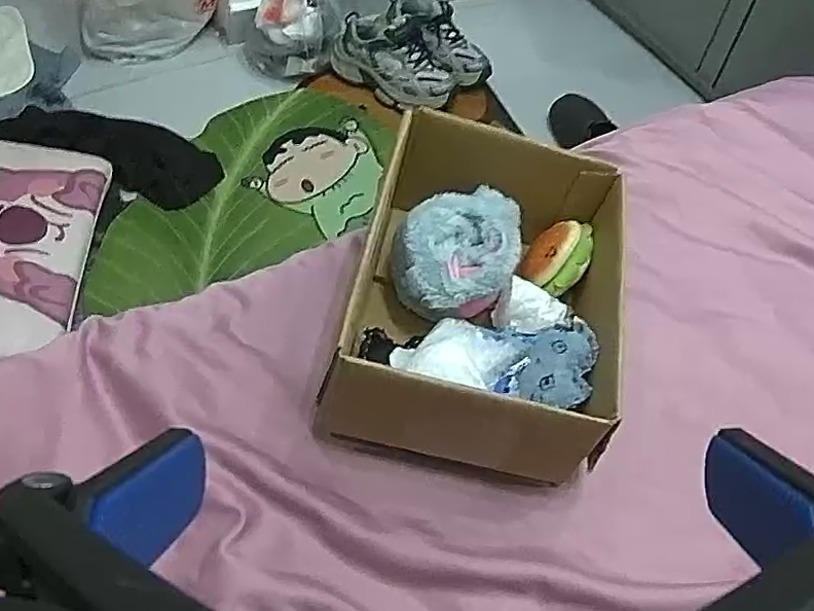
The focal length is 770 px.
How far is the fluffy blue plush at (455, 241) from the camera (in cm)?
50.1
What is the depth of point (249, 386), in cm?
44.2
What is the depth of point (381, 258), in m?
0.52
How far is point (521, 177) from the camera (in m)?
0.52
